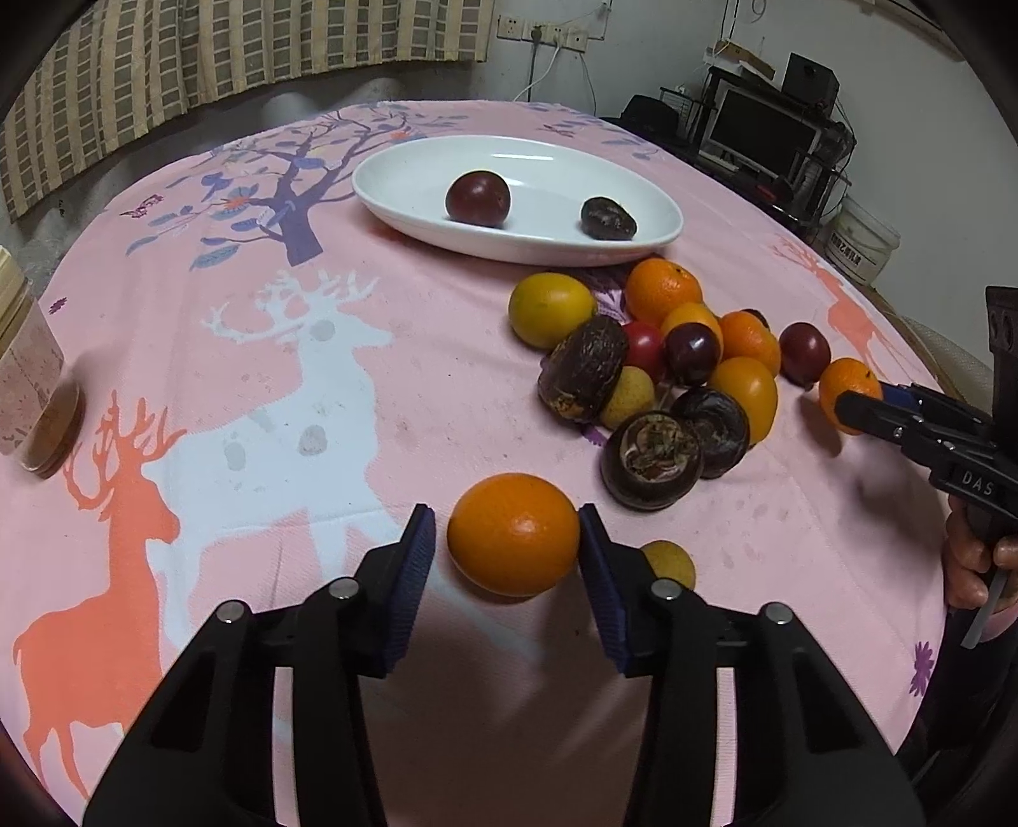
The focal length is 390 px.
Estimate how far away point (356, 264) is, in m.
0.214
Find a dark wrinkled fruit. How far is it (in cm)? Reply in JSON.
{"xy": [608, 218], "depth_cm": 24.1}
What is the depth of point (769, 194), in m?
0.803
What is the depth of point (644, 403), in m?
0.150
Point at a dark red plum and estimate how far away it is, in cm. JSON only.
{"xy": [478, 199], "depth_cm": 21.5}
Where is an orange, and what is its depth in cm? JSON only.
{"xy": [514, 533], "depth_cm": 9.9}
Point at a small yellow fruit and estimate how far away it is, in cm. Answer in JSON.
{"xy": [672, 563], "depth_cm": 10.9}
